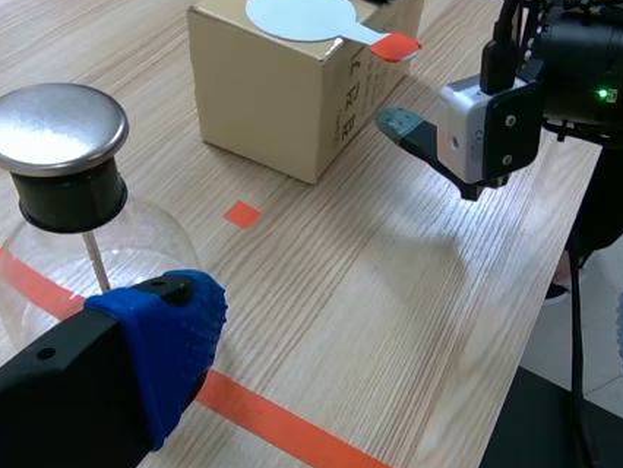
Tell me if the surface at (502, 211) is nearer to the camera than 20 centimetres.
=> no
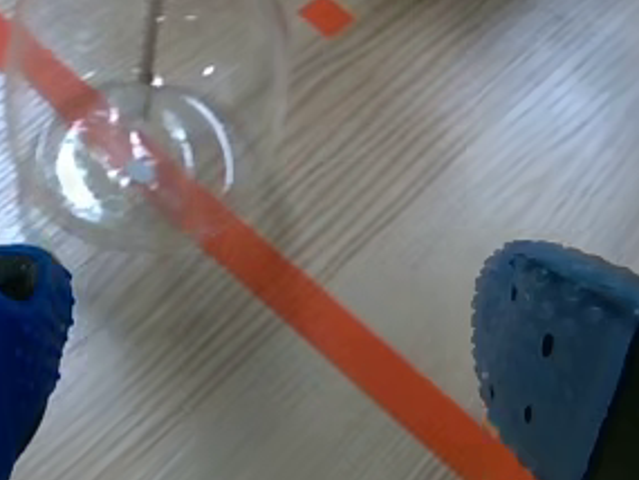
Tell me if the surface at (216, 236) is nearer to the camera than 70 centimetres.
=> yes
